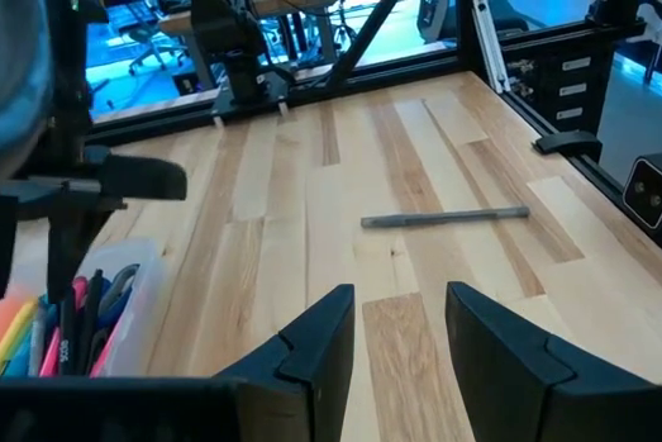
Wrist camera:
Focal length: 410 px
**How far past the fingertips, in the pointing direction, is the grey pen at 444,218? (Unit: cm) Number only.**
26.8

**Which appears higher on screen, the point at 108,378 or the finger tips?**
the finger tips

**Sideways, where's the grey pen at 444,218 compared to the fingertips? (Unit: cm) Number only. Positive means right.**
+6.3

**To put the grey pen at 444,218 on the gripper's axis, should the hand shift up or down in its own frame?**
down

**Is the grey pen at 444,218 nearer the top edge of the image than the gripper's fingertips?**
yes

